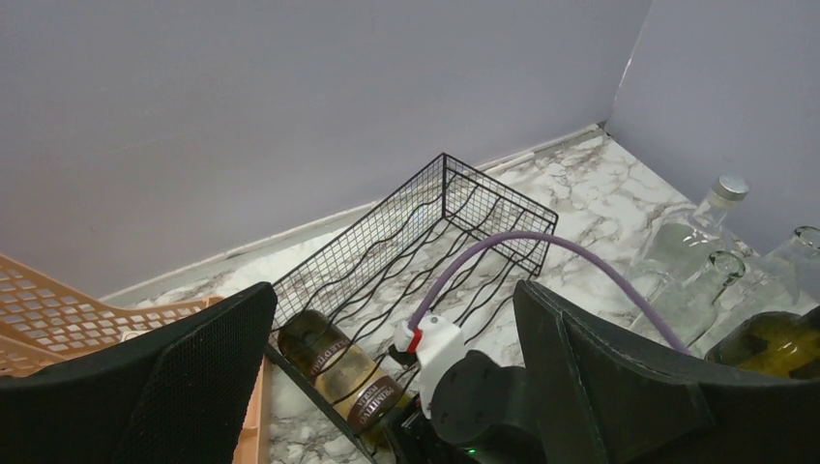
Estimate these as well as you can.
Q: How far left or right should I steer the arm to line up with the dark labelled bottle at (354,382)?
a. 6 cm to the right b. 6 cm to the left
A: b
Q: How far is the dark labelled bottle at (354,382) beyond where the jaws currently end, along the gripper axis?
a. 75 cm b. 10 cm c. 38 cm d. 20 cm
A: b
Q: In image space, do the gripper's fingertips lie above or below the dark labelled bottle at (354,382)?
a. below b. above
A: b
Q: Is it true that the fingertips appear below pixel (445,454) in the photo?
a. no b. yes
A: a
